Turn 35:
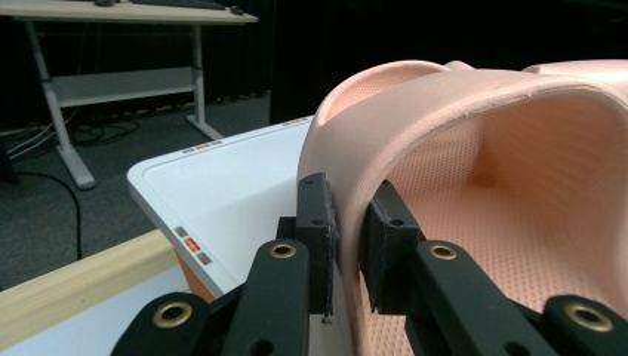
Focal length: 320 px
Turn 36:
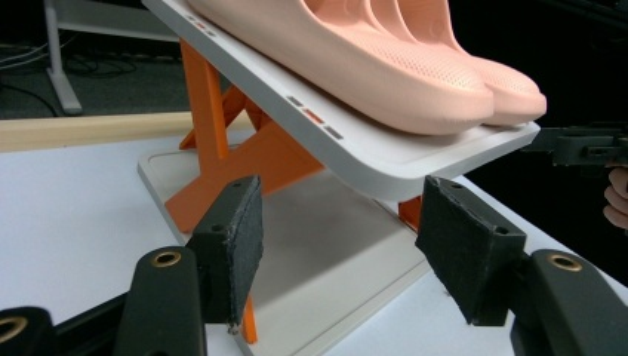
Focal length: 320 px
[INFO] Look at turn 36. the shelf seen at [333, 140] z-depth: 127 mm
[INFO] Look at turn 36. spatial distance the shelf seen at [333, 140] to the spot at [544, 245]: 491 mm
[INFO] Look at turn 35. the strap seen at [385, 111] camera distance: 104 mm
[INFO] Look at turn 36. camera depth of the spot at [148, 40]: 2060 mm
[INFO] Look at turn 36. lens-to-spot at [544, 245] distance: 471 mm
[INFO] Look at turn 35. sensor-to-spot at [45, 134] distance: 1707 mm
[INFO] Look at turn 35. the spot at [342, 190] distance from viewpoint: 96 mm
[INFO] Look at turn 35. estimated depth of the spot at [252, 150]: 285 mm
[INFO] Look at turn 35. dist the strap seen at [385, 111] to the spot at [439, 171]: 112 mm
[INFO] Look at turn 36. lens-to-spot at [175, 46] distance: 2184 mm
